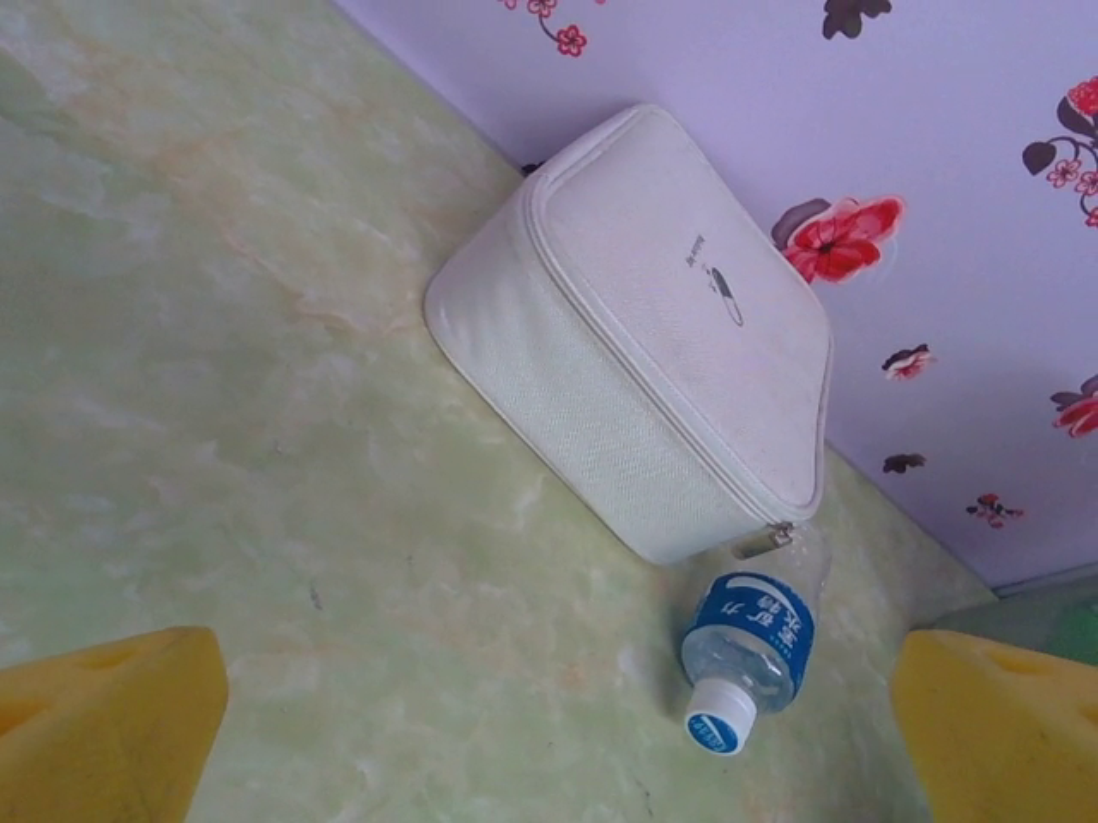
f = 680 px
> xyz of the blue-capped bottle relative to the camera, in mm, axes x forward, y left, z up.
339, -102, -109
